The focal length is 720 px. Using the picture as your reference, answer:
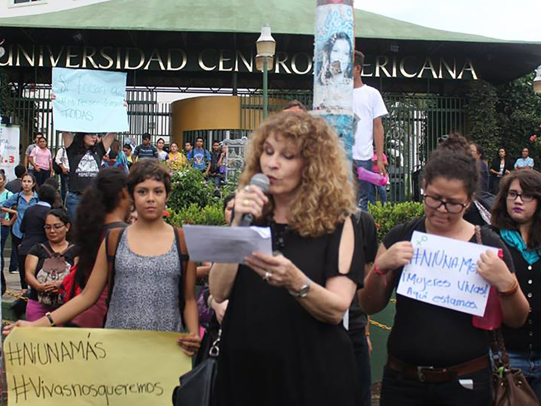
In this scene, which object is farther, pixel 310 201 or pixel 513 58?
pixel 513 58

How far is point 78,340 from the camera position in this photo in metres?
4.18

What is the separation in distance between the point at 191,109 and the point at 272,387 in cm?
2019

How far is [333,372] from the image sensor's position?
268 centimetres

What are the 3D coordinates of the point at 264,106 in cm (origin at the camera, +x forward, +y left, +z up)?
(1673, 14, 222)

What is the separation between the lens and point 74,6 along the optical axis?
111 feet

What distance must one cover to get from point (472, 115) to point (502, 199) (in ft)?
65.0

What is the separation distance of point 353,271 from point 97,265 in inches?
75.8

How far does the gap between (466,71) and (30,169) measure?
14206mm

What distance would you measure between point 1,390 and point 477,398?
3.54m

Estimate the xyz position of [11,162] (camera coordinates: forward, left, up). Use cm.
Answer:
(1690, 605, 94)

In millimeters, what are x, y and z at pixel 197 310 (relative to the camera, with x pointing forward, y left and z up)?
(4262, 430, -632)

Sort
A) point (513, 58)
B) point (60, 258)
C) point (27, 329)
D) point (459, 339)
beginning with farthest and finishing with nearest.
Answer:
point (513, 58), point (60, 258), point (27, 329), point (459, 339)

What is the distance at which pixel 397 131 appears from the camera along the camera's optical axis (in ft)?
70.0

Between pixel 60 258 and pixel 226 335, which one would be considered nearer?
pixel 226 335

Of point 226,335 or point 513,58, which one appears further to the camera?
point 513,58

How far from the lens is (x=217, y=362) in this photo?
9.86 ft

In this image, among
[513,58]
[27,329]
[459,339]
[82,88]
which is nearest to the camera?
[459,339]

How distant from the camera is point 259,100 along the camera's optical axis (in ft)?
71.7

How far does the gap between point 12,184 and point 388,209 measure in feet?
20.9

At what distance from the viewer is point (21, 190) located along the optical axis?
1136 cm

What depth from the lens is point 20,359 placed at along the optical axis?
4209mm

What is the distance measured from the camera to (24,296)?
6.79 m
